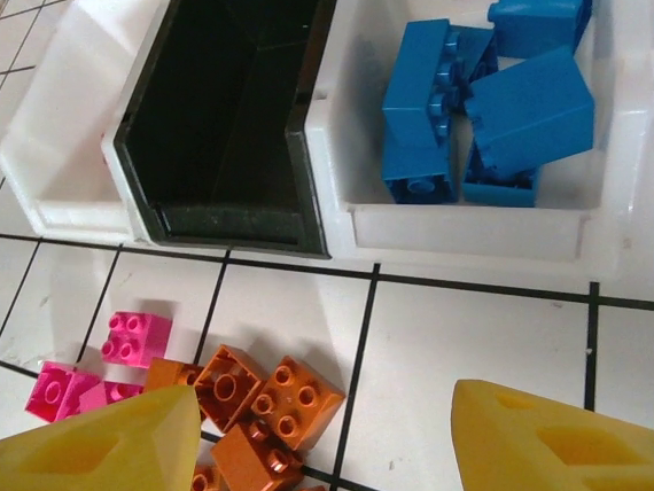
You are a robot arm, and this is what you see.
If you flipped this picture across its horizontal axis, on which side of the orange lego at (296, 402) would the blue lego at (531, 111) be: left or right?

right

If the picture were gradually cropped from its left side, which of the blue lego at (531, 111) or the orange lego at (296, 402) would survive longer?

the blue lego

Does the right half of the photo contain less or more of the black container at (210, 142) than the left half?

less

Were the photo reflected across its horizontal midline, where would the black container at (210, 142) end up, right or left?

left

